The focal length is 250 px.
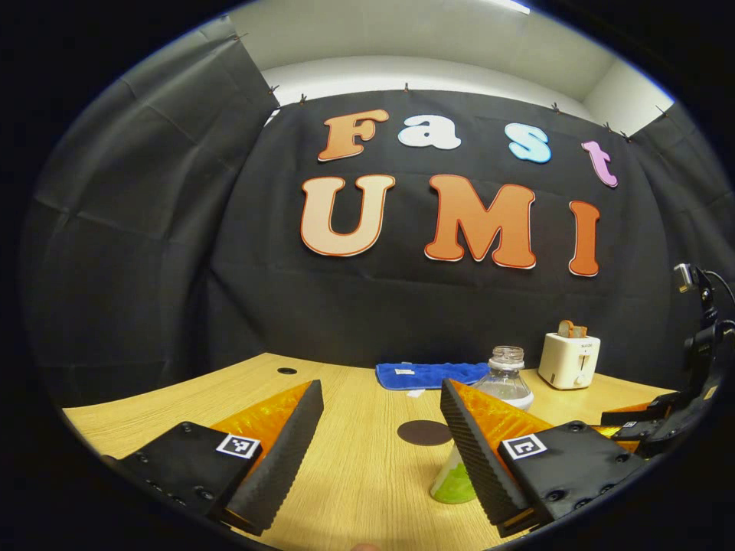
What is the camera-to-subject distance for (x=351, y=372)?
2.303 feet

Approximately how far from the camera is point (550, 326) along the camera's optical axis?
65.6 cm

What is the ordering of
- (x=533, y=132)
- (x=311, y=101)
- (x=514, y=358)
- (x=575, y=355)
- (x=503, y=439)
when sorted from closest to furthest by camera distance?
1. (x=503, y=439)
2. (x=514, y=358)
3. (x=575, y=355)
4. (x=533, y=132)
5. (x=311, y=101)

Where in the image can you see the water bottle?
[504,379]

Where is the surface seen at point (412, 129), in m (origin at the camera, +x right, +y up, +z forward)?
(0.159, 0.629, 0.763)

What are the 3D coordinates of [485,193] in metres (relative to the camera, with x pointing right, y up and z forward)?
(0.377, 0.305, 0.689)

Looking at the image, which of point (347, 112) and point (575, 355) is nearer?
point (575, 355)

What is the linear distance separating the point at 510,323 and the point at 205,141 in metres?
1.230

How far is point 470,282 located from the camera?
70.4cm

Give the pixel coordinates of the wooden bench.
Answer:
[358,474]

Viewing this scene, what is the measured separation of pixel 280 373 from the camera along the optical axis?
61.7cm

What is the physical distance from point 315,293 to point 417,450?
605 millimetres

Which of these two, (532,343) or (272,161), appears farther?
(272,161)

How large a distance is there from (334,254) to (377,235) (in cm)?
15.4

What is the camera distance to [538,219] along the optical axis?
25.90 inches

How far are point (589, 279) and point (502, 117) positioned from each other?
0.817 meters

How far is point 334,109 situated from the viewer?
0.808 m

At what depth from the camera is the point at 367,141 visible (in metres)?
0.783

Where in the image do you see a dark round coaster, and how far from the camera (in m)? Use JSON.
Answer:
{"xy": [424, 432], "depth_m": 0.344}

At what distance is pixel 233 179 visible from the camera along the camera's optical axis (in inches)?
30.33
